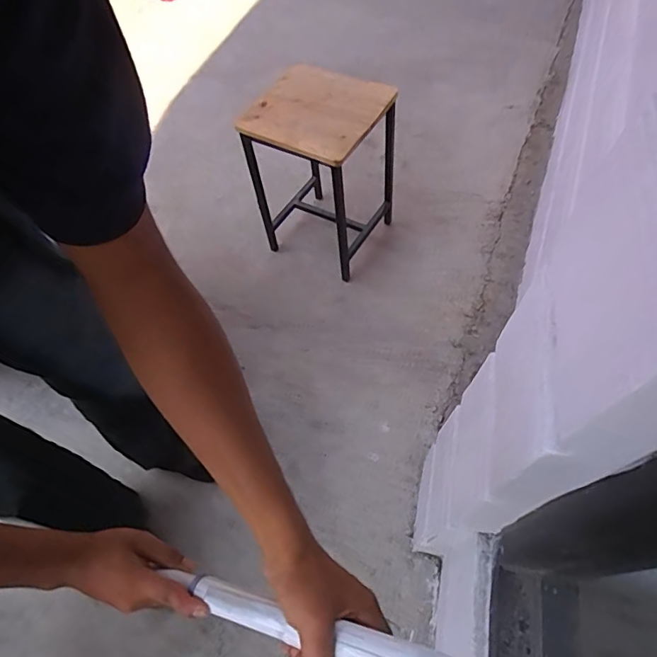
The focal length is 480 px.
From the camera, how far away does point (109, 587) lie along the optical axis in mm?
483

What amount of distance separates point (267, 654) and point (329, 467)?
380mm

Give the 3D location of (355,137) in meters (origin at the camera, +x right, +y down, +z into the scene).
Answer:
(0.059, -0.413, 1.046)

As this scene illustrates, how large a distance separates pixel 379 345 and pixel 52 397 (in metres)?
0.873

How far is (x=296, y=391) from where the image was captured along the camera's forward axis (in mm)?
1229

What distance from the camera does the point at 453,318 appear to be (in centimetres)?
129.7

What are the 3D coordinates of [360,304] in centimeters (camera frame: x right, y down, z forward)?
(8.9, -6.5, 133.2)

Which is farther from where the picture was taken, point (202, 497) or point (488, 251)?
point (488, 251)

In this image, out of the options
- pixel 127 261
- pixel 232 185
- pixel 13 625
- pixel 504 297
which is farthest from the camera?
pixel 232 185

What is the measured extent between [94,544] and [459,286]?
1098mm

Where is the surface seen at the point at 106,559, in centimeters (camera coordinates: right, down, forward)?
(-22.2, 23.1, 48.4)

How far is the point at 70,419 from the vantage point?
47.75 inches

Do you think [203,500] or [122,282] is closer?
[122,282]

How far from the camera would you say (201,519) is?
3.543 feet

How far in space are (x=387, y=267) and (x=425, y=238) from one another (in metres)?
0.159

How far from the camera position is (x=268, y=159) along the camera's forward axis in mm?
1632

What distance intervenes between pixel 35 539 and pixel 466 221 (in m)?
1.339

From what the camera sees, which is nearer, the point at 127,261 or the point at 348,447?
the point at 127,261

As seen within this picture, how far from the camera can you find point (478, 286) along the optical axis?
4.375ft

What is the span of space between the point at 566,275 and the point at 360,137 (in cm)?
70.6

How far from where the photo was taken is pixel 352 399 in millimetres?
1201

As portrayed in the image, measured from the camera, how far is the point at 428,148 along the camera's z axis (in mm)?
1626

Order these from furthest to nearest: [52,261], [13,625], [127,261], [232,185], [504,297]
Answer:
[232,185] → [504,297] → [13,625] → [52,261] → [127,261]
